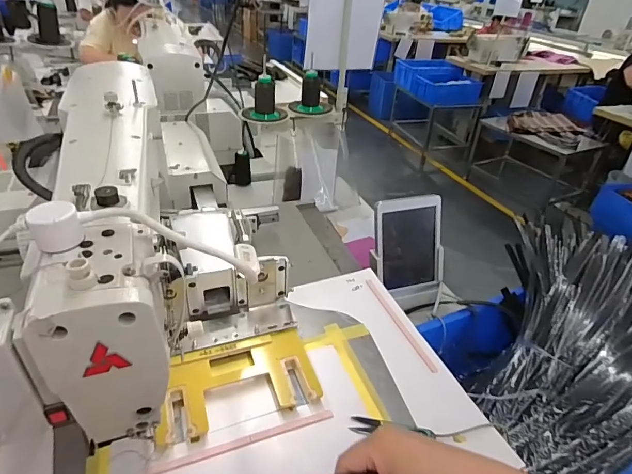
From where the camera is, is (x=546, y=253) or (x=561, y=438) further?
(x=546, y=253)

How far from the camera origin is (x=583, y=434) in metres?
0.670

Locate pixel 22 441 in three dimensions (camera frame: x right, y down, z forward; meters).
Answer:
(-0.343, 0.239, 0.476)

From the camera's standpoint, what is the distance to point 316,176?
1125mm

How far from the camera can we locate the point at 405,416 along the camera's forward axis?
0.533 metres

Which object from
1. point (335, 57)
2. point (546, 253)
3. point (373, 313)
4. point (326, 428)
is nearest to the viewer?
point (326, 428)

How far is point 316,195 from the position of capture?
43.69 inches

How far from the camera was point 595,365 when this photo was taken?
727 mm

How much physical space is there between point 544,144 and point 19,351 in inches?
106.89

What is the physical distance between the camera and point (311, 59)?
3.267 feet

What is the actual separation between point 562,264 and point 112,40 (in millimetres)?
2008

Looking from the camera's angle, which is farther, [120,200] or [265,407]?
[265,407]

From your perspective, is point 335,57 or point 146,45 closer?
point 335,57

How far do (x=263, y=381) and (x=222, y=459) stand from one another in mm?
114

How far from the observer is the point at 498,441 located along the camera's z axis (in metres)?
0.509

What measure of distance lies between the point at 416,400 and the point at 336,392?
0.358 ft

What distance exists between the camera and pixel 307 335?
0.638 m

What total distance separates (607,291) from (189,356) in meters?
0.759

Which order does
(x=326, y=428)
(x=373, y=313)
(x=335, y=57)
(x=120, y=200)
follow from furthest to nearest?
(x=335, y=57), (x=373, y=313), (x=326, y=428), (x=120, y=200)

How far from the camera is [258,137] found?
1.479 metres

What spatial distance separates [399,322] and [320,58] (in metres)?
0.688

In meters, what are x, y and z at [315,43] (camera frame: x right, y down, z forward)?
(-0.002, -0.471, 0.992)

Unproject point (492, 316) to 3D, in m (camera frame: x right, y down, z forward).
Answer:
(0.365, 0.164, 0.844)
